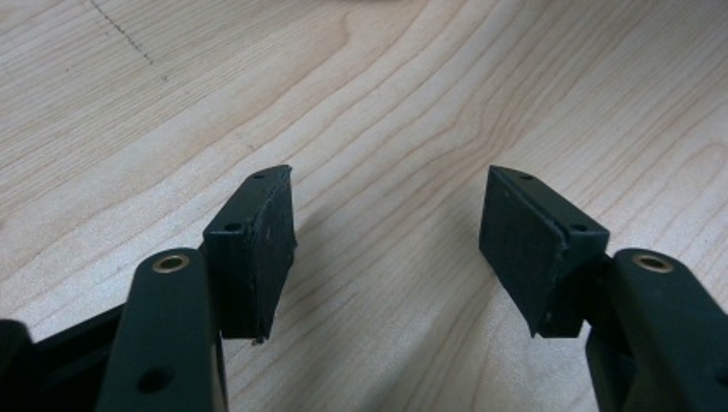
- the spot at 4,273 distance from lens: 10 cm
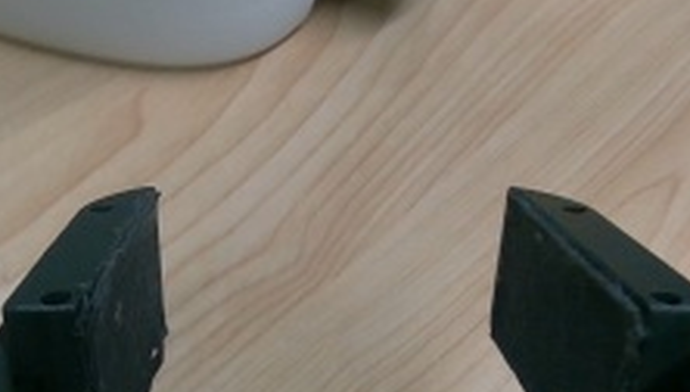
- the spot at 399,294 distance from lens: 18 cm
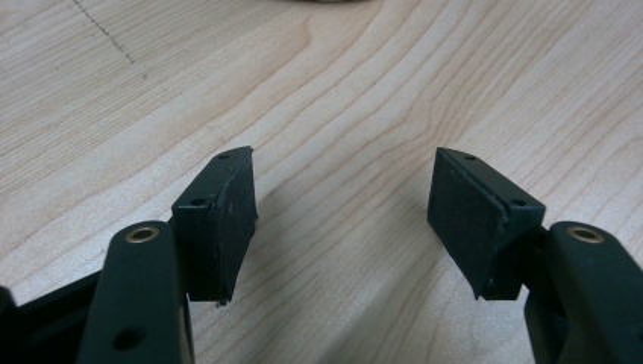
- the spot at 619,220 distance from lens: 11 cm
